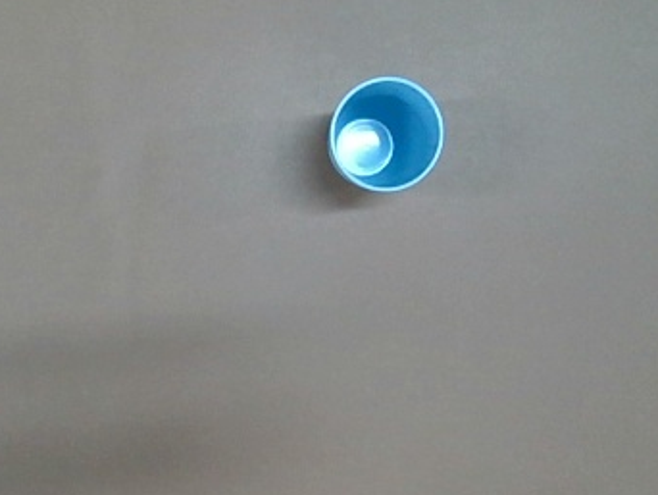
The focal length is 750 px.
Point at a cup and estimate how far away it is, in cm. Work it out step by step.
Pixel: (385, 139)
Opposite edges: (386, 78), (386, 191)
Apparent size = 191 − 78 = 113 px
True size ≈ 8.4 cm
Distance = focal length × true size ÷ apparent size = 750 × 8.4 ÷ 113 = 55.8 cm
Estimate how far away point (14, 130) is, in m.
0.612
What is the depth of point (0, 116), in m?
0.610
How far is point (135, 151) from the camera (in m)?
0.615
